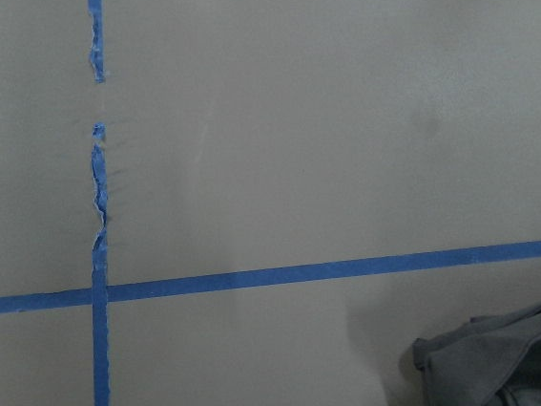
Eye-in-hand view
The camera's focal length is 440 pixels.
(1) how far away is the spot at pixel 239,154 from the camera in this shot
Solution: About 296 mm from the camera.
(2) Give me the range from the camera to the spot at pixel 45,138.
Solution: Maybe 298 mm.
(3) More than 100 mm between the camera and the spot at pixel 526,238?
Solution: yes
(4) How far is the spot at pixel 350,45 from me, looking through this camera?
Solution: The spot at pixel 350,45 sits about 314 mm away.
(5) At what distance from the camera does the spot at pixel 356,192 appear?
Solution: 290 mm from the camera.
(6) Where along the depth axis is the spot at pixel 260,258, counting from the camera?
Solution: Its depth is about 281 mm.
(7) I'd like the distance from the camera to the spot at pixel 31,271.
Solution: 279 mm, roughly.
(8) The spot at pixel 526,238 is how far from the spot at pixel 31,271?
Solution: Just about 315 mm.
